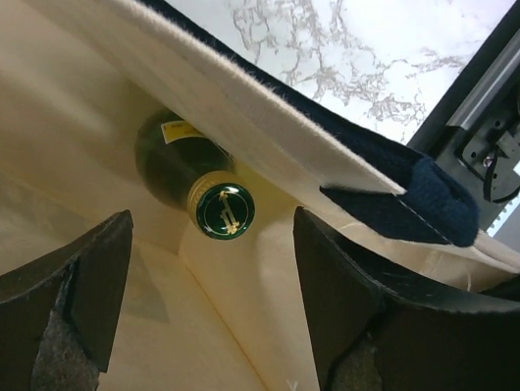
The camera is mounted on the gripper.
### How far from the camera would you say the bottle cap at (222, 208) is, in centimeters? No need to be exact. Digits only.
16

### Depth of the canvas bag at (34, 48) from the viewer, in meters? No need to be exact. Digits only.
0.29

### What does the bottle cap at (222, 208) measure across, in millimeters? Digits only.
25

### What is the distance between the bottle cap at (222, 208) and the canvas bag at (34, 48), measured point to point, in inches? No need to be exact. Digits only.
9

